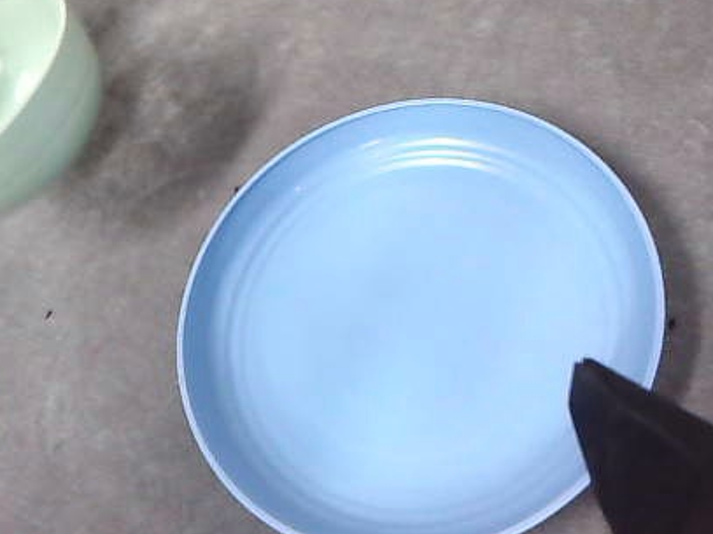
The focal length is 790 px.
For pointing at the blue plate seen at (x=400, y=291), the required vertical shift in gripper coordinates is down.
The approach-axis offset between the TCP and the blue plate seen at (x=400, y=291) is 20.2 centimeters.
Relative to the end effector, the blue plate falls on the right.
